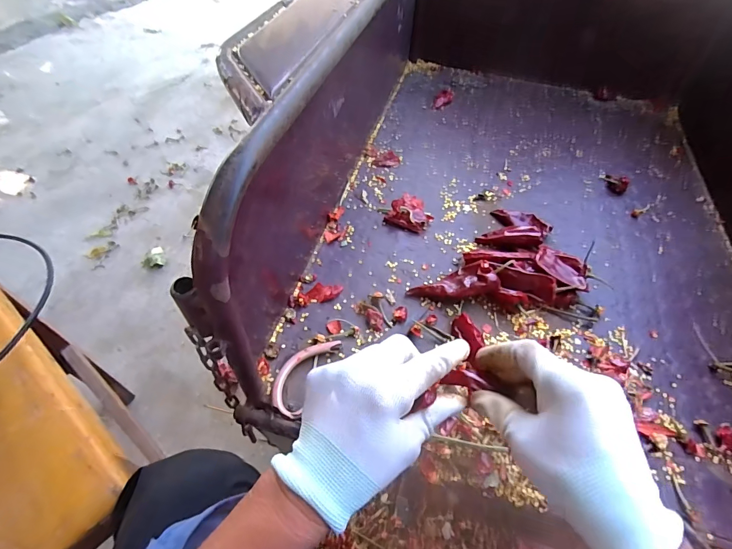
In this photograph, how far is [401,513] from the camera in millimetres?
620

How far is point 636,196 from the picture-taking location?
1.925ft

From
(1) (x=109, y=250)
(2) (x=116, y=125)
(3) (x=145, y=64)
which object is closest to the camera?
(1) (x=109, y=250)

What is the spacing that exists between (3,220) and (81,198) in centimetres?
19.1

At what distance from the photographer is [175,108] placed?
1.344m

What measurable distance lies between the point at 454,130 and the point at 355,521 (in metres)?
0.665

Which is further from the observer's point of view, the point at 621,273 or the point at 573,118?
the point at 573,118

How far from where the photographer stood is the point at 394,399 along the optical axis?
0.798 feet

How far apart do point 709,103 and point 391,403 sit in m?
0.816

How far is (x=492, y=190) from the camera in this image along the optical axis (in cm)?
57.8

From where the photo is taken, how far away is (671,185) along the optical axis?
60.3 centimetres

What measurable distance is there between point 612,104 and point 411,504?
82.5cm

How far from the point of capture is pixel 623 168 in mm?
627

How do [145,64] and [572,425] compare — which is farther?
[145,64]

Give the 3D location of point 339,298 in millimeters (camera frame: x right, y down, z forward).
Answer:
(-31, 27, 447)

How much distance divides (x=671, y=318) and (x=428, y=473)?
34.4 centimetres

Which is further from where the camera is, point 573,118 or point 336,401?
point 573,118

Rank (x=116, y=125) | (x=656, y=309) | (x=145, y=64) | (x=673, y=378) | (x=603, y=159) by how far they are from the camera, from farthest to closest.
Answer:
(x=145, y=64) → (x=116, y=125) → (x=603, y=159) → (x=656, y=309) → (x=673, y=378)

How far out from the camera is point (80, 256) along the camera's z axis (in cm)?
96.5

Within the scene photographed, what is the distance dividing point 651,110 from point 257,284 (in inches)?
31.37

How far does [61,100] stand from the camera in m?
1.360

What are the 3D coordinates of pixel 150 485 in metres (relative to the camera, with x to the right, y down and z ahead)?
(-0.162, 0.159, 0.291)

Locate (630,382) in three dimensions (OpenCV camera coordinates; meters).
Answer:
(0.271, 0.111, 0.397)
